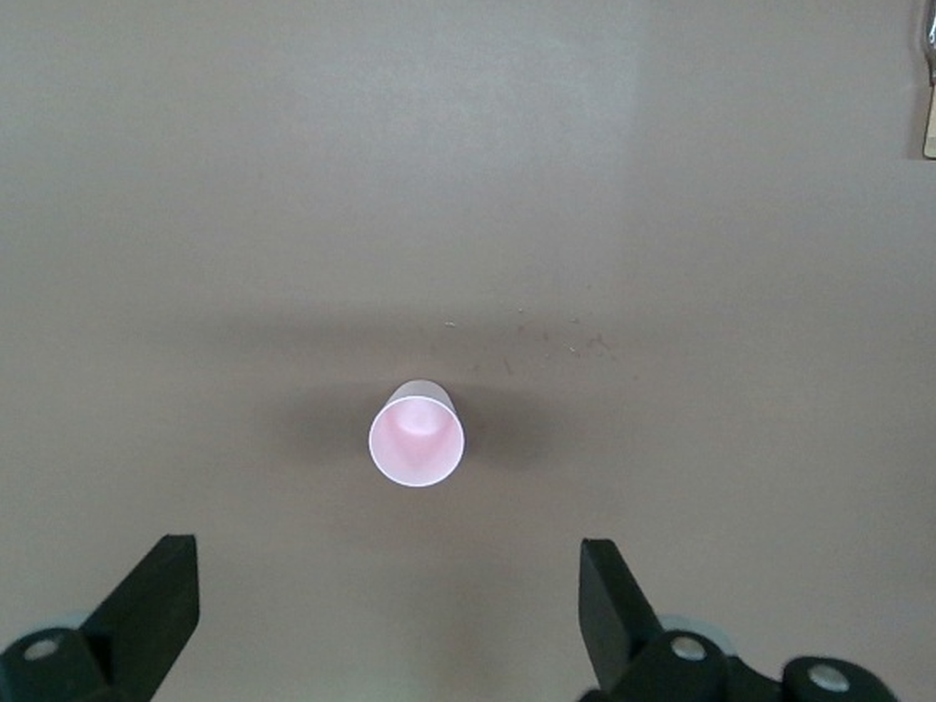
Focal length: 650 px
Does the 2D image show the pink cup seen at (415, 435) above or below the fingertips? above
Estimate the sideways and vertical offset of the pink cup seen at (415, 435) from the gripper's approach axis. left by 0.6 cm, down by 8.9 cm
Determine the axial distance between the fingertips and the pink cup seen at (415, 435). 41.2 cm
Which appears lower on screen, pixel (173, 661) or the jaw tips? pixel (173, 661)
